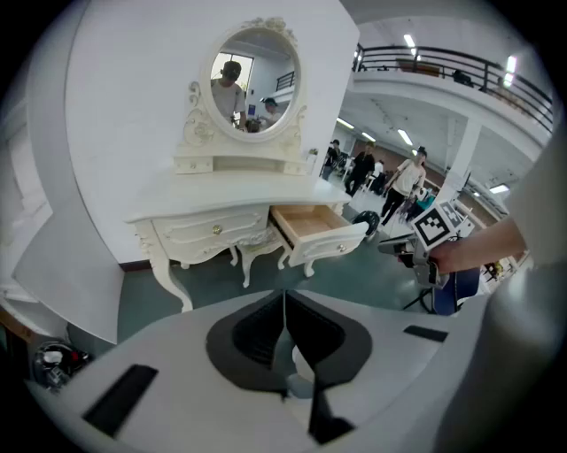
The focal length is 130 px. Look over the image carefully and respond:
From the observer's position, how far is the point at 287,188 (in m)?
0.560

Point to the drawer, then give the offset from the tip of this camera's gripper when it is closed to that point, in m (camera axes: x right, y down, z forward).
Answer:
(311, 222), offset (0.131, -0.071, 0.527)

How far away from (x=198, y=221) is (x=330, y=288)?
110.5 centimetres

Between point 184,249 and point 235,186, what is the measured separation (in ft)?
0.934

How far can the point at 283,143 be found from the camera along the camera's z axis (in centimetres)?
71.1

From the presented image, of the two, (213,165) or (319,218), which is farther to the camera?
(319,218)

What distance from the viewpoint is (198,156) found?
0.463m

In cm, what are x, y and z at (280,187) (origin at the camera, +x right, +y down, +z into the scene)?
(-1.0, -16.5, 54.7)

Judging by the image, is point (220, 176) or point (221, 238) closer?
point (221, 238)

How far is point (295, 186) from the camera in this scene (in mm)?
600

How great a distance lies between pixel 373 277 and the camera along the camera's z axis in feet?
4.099

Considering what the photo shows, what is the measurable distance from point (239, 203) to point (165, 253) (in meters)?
0.308

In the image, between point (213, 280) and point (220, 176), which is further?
point (213, 280)

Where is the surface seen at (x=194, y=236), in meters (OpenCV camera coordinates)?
(-0.273, 0.033, 0.369)

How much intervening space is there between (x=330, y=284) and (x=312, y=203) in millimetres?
868

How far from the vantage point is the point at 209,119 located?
0.468 meters

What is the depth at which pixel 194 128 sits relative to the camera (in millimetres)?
454

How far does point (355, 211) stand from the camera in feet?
8.634
